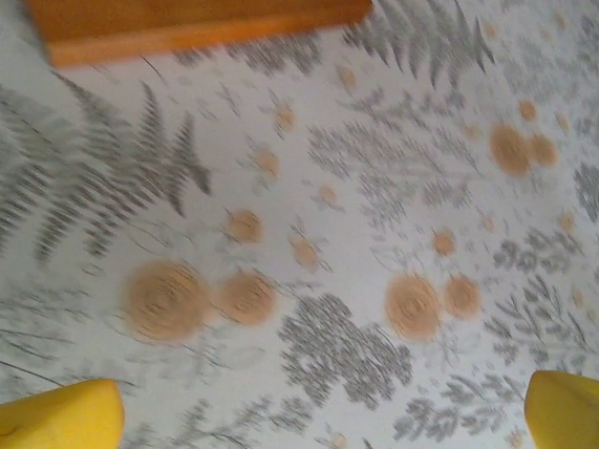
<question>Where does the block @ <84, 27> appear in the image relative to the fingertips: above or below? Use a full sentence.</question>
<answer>The block @ <84, 27> appears above the fingertips in the image.</answer>
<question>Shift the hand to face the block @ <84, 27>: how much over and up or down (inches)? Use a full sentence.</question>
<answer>To point right at the block @ <84, 27>, I need to shift 4.6 inches to the left and 3.2 inches up.</answer>
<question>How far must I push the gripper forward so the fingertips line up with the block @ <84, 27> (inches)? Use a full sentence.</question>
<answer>Projected onto the approach axis, the distance from the fingertips to the block @ <84, 27> comes to 6.3 inches.</answer>
